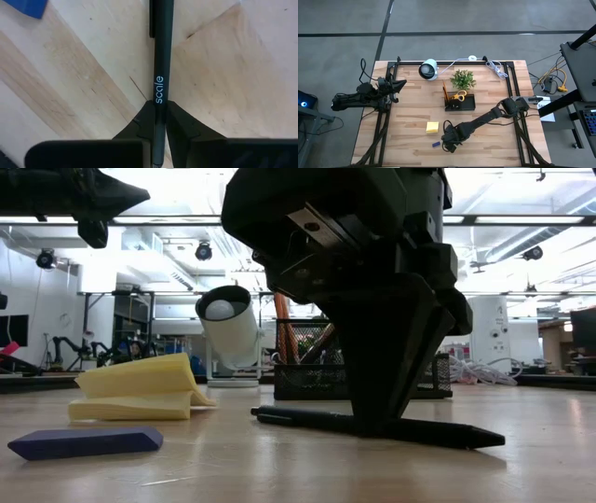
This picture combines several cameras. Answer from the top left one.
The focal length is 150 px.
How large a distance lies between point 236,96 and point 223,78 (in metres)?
0.015

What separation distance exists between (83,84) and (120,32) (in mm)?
43

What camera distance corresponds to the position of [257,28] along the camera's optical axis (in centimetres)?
7.9

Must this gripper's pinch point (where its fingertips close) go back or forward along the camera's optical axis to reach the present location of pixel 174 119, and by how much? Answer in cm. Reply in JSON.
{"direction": "back", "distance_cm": 2.9}

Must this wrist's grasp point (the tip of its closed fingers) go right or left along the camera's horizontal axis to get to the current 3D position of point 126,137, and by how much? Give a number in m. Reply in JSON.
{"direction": "left", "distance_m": 0.019}

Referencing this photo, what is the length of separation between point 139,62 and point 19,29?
8.0cm

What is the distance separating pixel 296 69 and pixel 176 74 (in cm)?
6.5

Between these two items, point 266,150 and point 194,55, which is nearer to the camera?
point 266,150

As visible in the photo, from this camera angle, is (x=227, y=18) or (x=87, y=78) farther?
(x=87, y=78)

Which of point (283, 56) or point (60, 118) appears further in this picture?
point (60, 118)

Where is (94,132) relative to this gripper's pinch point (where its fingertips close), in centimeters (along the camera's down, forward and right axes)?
(1.9, 0.6, -5.2)

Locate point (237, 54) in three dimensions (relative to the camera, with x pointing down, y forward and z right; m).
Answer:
(-0.016, 0.084, 0.050)

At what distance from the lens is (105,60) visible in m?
0.095

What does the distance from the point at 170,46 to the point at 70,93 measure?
76 millimetres

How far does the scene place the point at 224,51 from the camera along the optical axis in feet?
0.277

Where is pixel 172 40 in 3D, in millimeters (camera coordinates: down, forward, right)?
(-24, 86, 14)

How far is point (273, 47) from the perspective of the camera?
8.0 cm

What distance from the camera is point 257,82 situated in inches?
3.44

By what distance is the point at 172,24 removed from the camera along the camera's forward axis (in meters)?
0.083

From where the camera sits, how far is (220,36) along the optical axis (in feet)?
0.270

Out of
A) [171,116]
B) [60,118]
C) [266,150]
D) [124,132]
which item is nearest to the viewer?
[266,150]

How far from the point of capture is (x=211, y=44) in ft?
0.276

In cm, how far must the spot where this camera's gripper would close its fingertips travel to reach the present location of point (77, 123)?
6.5

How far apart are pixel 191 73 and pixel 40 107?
113 mm

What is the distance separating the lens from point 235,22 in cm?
7.9

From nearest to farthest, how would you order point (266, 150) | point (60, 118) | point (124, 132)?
point (266, 150) < point (124, 132) < point (60, 118)

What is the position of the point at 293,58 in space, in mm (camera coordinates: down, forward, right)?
(-13, 81, 78)
